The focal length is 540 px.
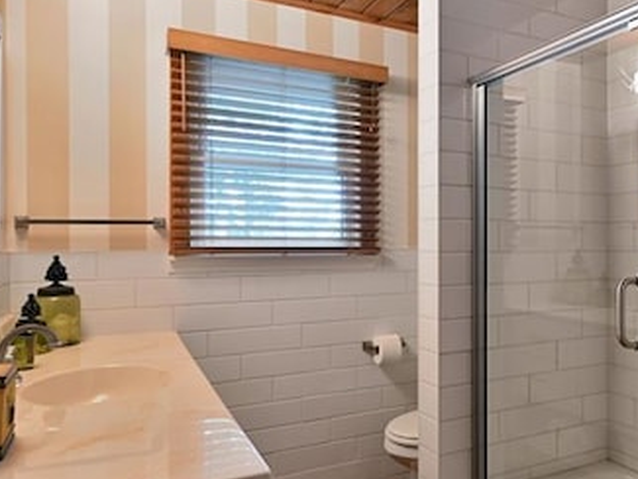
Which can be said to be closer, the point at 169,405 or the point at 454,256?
the point at 169,405

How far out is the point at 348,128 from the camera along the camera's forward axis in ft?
8.14

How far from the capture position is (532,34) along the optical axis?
75.7 inches

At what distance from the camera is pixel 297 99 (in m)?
2.43

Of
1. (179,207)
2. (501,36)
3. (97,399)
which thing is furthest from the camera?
(179,207)

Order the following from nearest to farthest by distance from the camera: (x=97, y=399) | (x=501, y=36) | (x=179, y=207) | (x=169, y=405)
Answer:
(x=169, y=405) < (x=97, y=399) < (x=501, y=36) < (x=179, y=207)

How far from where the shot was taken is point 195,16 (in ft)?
7.66

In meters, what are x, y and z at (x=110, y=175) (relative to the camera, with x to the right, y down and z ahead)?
(-0.76, -0.24, 2.22)

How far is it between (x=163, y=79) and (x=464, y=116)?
1.21m

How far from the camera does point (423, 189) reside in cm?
187

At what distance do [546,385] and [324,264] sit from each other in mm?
1070

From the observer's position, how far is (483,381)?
1810mm

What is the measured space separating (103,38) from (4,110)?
0.44 m

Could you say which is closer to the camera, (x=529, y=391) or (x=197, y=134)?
(x=529, y=391)

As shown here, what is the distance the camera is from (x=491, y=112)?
1817 mm

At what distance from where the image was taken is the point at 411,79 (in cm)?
259

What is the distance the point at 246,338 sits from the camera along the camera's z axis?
234cm

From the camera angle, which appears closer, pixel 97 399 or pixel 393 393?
pixel 97 399

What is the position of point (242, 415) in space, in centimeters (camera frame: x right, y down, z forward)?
(-30, 73, 234)

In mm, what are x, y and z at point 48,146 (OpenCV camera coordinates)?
(-949, -338, 2155)

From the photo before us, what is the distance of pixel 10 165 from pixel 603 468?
2.47 metres

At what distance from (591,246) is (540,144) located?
44 centimetres

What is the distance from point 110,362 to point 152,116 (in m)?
0.99
